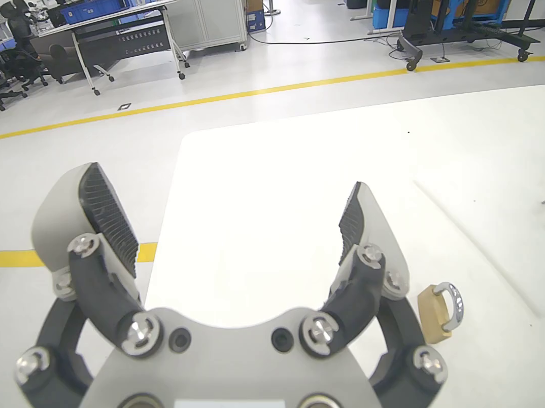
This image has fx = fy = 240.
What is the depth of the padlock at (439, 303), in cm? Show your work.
Real size: about 4.3 cm
Endpoints: (436, 285), (447, 337)
Size in pixels = sqrt((447 - 436)^2 + (337 - 285)^2) = 53 px
Depth = focal length * real size / size in pixels = 240 * 4.3 / 53 = 19.5 cm
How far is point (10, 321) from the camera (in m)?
1.019
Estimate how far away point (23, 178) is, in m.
1.847
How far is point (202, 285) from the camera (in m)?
0.289
